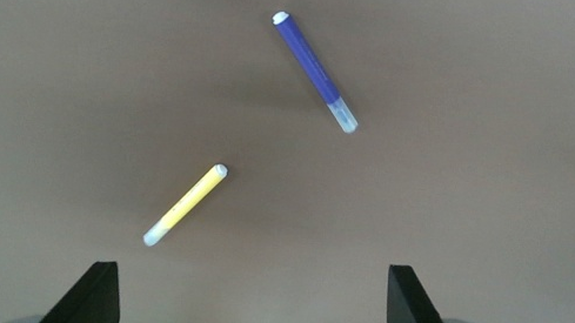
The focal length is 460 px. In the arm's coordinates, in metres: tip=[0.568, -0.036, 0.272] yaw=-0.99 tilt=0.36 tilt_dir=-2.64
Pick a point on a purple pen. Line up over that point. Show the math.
Purple pen: pixel (283, 21)
Where the gripper would land: (279, 39)
Offset right in the image ≈ 0.005 m
Offset up in the image ≈ 0.018 m
Image right, in the arm's axes = (cos(yaw), sin(yaw)) = (cos(-0.99), sin(-0.99)) = (0.549, -0.836)
Image up, in the arm's axes = (-sin(yaw), cos(yaw)) = (0.836, 0.549)
Move = offset right × image right + offset up × image up = 0.005 × (0.549, -0.836) + 0.018 × (0.836, 0.549) = (0.018, 0.006) m
New position = tip + move = (0.568, -0.036) + (0.018, 0.006) = (0.586, -0.030) m
Length of the move = √(0.018² + 0.006²) = 0.019 m
Lined up before moving (within 0.02 m)? 0.019 < 0.02, so yes
